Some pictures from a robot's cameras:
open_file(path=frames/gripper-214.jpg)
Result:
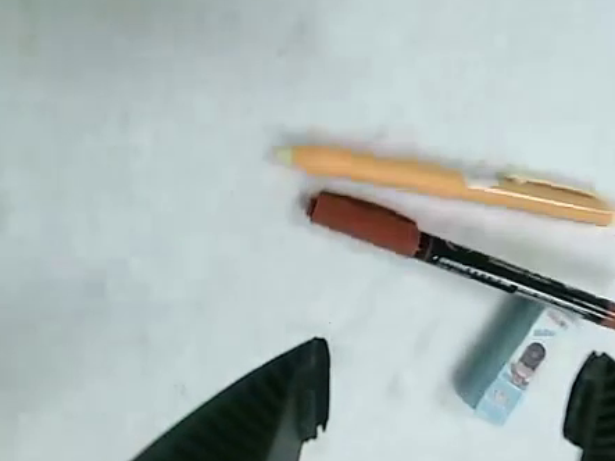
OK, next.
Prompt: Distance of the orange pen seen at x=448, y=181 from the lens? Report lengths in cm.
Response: 24 centimetres

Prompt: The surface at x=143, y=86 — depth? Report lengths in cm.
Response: 22 centimetres

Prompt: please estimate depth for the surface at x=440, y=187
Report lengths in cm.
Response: 24 centimetres

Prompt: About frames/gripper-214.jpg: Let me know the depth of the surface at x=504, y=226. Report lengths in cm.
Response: 25 centimetres

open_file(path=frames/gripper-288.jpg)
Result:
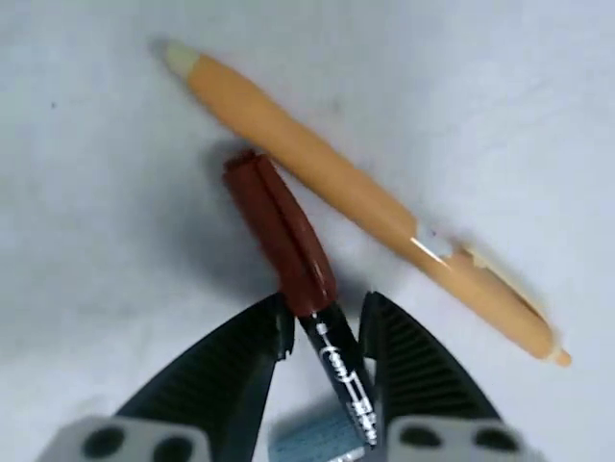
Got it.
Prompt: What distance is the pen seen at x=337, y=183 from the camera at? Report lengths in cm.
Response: 12 centimetres

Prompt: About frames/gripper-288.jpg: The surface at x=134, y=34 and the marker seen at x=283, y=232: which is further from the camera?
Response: the marker seen at x=283, y=232

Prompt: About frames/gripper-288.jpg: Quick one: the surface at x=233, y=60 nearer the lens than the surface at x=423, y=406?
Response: nope

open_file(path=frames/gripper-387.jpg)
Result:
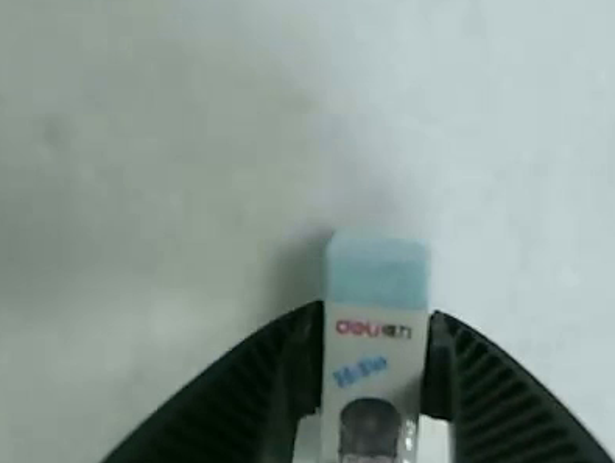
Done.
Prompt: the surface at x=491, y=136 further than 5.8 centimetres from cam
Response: yep

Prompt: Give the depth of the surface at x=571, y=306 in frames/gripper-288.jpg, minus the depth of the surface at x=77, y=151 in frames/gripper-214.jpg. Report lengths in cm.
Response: -5 centimetres

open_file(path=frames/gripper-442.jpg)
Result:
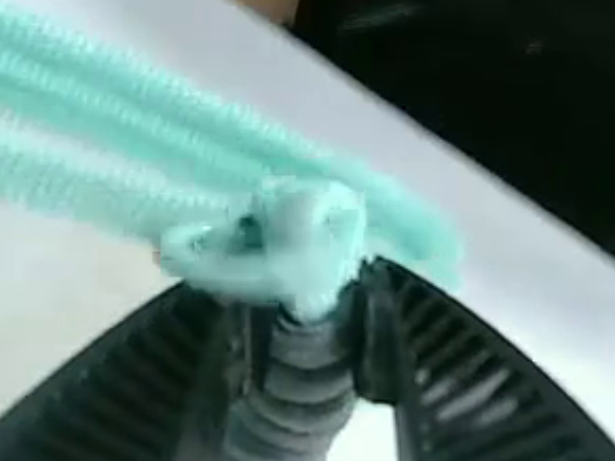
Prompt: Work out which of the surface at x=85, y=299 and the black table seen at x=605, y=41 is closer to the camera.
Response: the surface at x=85, y=299

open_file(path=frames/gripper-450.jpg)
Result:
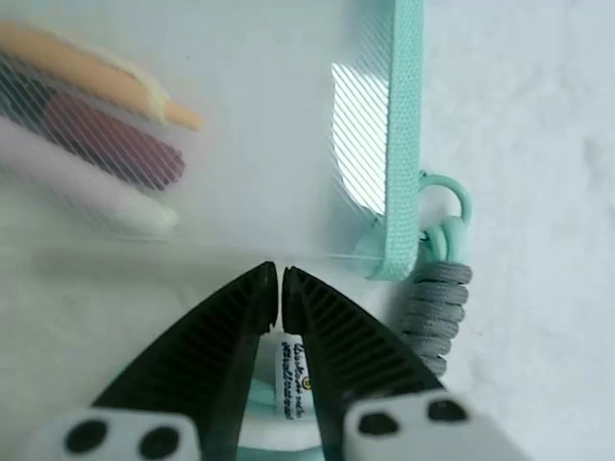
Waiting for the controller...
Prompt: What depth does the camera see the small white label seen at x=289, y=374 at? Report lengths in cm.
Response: 15 centimetres

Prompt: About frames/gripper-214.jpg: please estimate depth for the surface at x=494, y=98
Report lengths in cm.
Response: 25 centimetres

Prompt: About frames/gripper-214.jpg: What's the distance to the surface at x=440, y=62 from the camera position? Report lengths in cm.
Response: 24 centimetres

